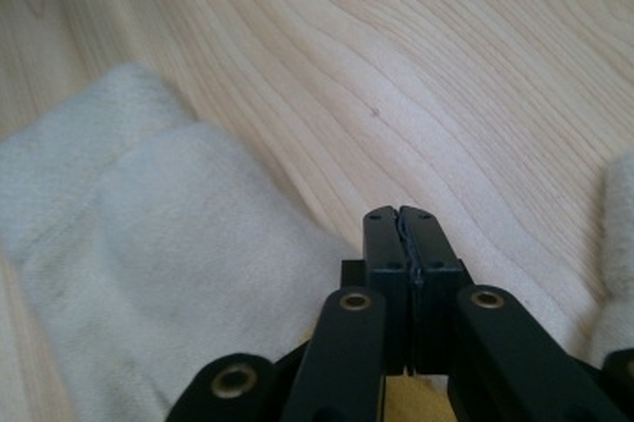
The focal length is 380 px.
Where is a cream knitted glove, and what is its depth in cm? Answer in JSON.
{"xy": [178, 269], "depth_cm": 11.2}
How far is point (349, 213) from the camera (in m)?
0.142
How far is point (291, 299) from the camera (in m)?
0.098
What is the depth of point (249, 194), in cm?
12.1
